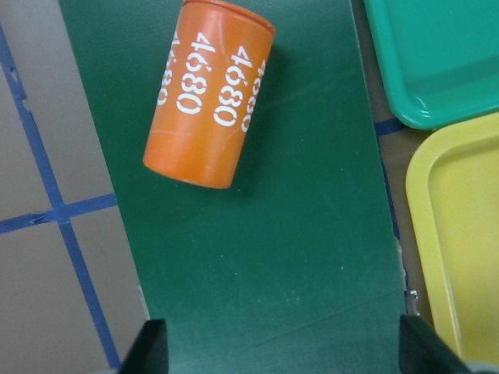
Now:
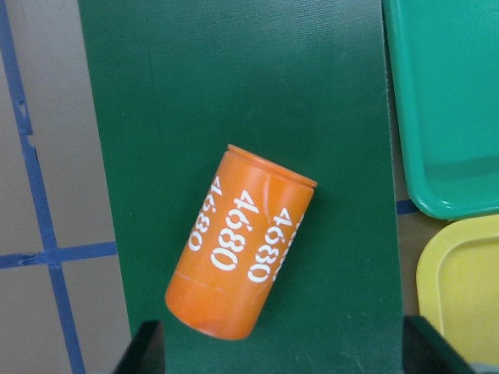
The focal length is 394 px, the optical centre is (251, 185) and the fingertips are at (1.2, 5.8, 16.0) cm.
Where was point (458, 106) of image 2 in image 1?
[432, 16]
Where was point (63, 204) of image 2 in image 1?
[63, 162]
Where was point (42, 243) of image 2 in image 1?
[50, 202]
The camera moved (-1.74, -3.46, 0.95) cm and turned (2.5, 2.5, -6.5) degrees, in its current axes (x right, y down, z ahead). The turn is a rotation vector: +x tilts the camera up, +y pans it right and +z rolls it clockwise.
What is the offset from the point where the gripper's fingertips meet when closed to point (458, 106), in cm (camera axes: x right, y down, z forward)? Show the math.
Match in image 1: (432, 16)
Lens distortion: small
With the camera's turn undone = (432, 16) rotated by (-2.5, -2.5, 6.5) degrees = (425, 59)
Disparity in y = 59 − 106 = -47 px
Pixels from centre = 59 − 185 = -126 px
Depth = (focal length × move down − pixels from centre × move ahead) ÷ disparity = (394 × (-3.46) − (-126) × 0.95) ÷ (-47) = (-1363.24 − (-119.7)) ÷ (-47) = -1243.54 ÷ (-47) = 26.5 cm
Right of the camera = (x − centre x) × depth ÷ focal length = (458 − 251) × 26.5 ÷ 394 = 13.9 cm
Down from the camera = (y − centre y) × depth ÷ focal length = (106 − 185) × 26.5 ÷ 394 = -5.3 cm
Offset = (right, down, depth) − fingertips = (13.9, -5.3, 26.5) − (1.2, 5.8, 16.0) = (12.7, -11.1, 10.5) cm
Would the fingertips close on that exact spot? no
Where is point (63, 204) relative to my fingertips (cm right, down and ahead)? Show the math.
Match in image 1: (63, 162)
Lens distortion: small
With the camera's turn undone = (63, 162) rotated by (-2.5, -2.5, 6.5) degrees = (45, 156)
Disparity in y = 156 − 204 = -48 px
Pixels from centre = 156 − 185 = -29 px
Depth = (focal length × move down − pixels from centre × move ahead) ÷ disparity = (394 × (-3.46) − (-29) × 0.95) ÷ (-48) = (-1363.24 − (-27.55)) ÷ (-48) = -1335.69 ÷ (-48) = 27.8 cm
Right of the camera = (x − centre x) × depth ÷ focal length = (63 − 251) × 27.8 ÷ 394 = -13.3 cm
Down from the camera = (y − centre y) × depth ÷ focal length = (204 − 185) × 27.8 ÷ 394 = 1.3 cm
Offset = (right, down, depth) − fingertips = (-13.3, 1.3, 27.8) − (1.2, 5.8, 16.0) = (-14.5, -4.5, 11.8) cm
Would the fingertips close on that exact spot? no
